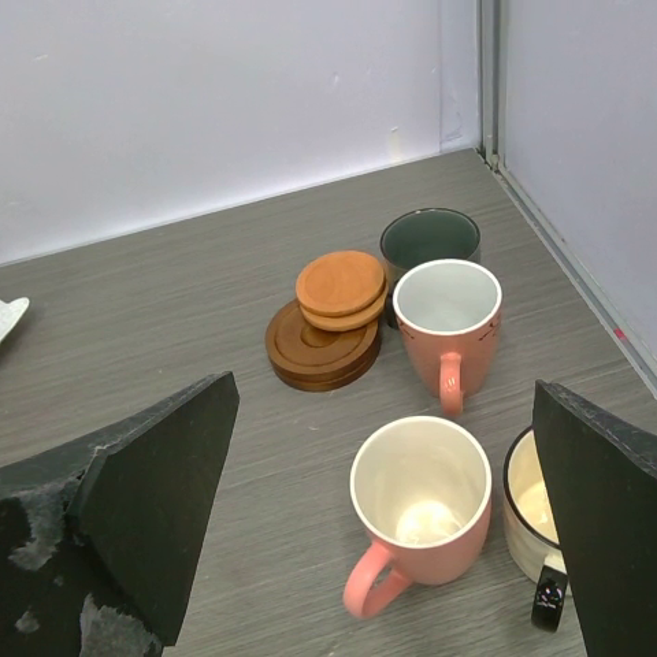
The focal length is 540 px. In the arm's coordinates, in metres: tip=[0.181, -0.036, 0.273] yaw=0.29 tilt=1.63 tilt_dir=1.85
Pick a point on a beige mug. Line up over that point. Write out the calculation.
Beige mug: at (530, 527)
Spot straight below the gripper: (452, 639)
Error right in the picture ~ 0.053 m
Error up in the picture ~ 0.039 m
Picture right, in the arm's axes = (cos(yaw), sin(yaw)) = (cos(0.29), sin(0.29)) = (0.958, 0.286)
Picture up, in the arm's axes = (-sin(yaw), cos(yaw)) = (-0.286, 0.958)
Move = error right * picture right + error up * picture up = 0.053 * (0.958, 0.286) + 0.039 * (-0.286, 0.958) = (0.040, 0.053) m
Target = tip + move = (0.181, -0.036) + (0.040, 0.053) = (0.221, 0.017) m
Distance to move = sqrt(0.040**2 + 0.053**2) = 0.066 m
Lined up already (within 0.02 m)? 0.066 >= 0.02, so no
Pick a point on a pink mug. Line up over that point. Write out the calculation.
Pink mug: at (420, 479)
Spot straight below the gripper: (452, 639)
Error right in the picture ~ -0.011 m
Error up in the picture ~ 0.086 m
Picture right, in the arm's axes = (cos(yaw), sin(yaw)) = (cos(0.29), sin(0.29)) = (0.958, 0.286)
Picture up, in the arm's axes = (-sin(yaw), cos(yaw)) = (-0.286, 0.958)
Move = error right * picture right + error up * picture up = -0.011 * (0.958, 0.286) + 0.086 * (-0.286, 0.958) = (-0.035, 0.079) m
Target = tip + move = (0.181, -0.036) + (-0.035, 0.079) = (0.146, 0.043) m
Distance to move = sqrt((-0.035)**2 + 0.079**2) = 0.086 m
Lined up already (within 0.02 m)? 0.086 >= 0.02, so no
